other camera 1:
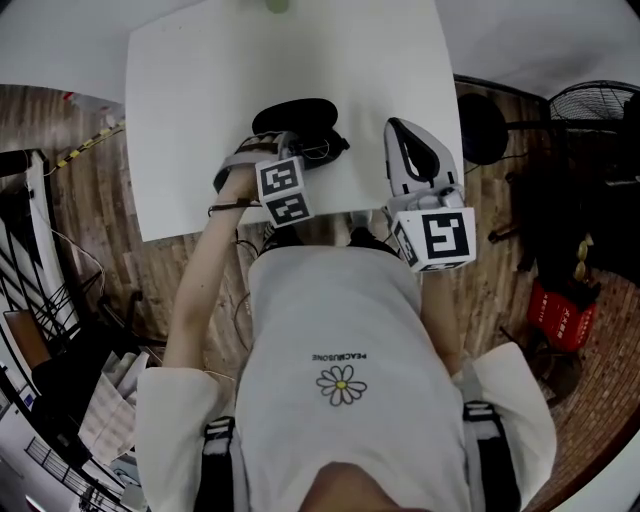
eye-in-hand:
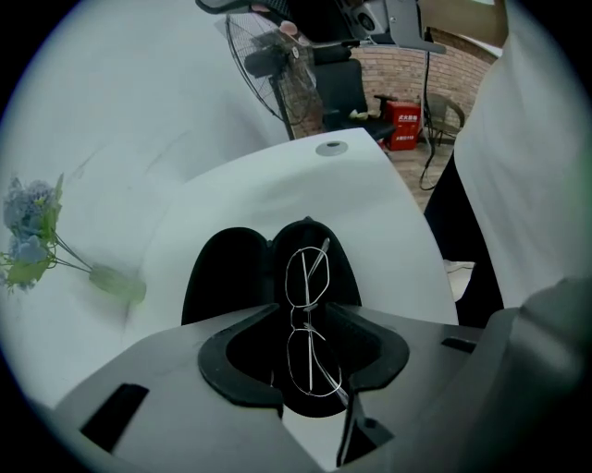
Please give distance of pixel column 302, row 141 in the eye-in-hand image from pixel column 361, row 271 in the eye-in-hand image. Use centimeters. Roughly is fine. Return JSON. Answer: {"result_cm": 32}
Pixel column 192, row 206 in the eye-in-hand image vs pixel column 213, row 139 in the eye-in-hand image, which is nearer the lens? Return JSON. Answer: {"result": "pixel column 192, row 206 in the eye-in-hand image"}
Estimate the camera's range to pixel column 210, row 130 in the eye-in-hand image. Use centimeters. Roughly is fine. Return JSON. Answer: {"result_cm": 52}
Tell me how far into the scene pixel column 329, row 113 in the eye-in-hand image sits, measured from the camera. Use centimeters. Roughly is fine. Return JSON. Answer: {"result_cm": 80}
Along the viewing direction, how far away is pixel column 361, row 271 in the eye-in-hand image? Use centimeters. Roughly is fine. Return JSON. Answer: {"result_cm": 13}
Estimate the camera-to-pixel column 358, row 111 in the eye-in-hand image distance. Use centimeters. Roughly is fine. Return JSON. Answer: {"result_cm": 96}
